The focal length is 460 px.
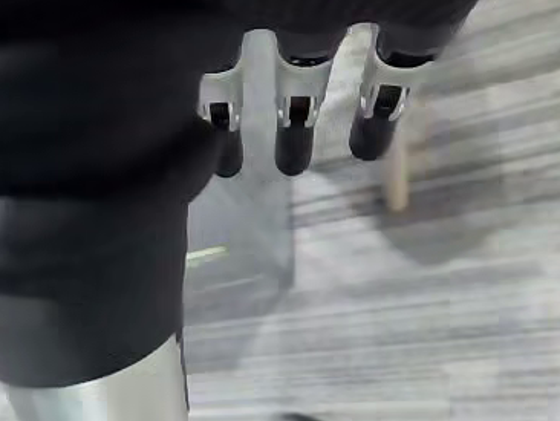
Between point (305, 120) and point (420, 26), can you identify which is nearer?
point (420, 26)

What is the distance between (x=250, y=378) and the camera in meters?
0.628

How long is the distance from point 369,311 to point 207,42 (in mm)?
600

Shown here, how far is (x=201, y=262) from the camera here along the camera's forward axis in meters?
0.619

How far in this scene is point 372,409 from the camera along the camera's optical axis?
0.568 metres

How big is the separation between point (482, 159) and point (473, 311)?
208 mm

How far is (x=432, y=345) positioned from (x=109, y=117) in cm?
60.1

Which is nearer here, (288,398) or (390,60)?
(390,60)

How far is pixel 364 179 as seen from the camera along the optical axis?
70.2cm

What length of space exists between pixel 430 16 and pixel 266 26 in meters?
0.028

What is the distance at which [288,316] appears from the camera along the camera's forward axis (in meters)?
0.649

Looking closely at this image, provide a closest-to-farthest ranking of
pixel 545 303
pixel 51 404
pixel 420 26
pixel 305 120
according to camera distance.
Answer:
pixel 51 404
pixel 420 26
pixel 305 120
pixel 545 303

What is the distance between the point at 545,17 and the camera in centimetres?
72.1

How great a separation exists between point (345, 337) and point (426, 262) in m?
0.146

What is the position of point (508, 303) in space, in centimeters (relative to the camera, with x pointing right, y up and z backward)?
(27.8, -11.5, -57.9)

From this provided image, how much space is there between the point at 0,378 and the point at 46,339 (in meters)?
0.011

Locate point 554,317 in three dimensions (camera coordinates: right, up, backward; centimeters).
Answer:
(32.1, -12.7, -56.0)

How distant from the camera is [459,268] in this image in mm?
611

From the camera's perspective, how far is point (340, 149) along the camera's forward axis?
73.7cm

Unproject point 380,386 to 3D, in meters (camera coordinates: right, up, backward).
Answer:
(0.128, -0.224, -0.577)

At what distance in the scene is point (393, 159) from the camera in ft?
1.895

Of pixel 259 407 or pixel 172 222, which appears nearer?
pixel 172 222

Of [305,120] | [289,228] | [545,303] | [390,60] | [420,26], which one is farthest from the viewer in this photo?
[289,228]
